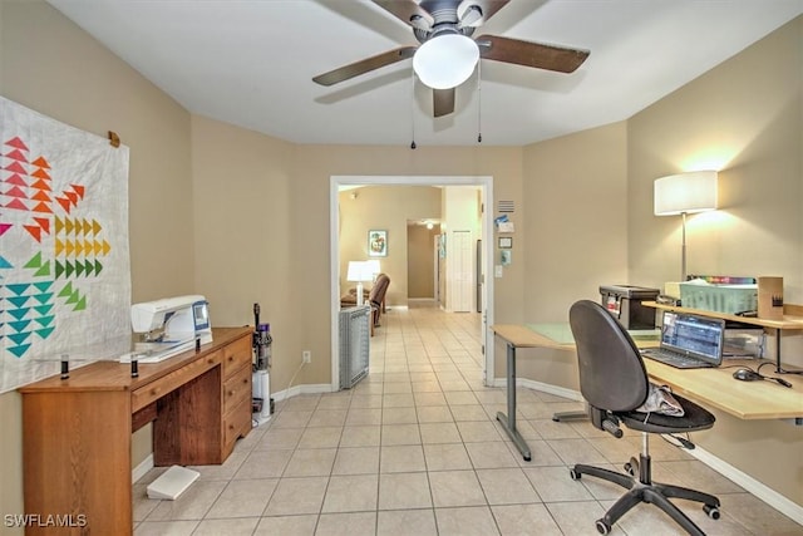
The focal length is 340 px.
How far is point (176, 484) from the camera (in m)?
1.986
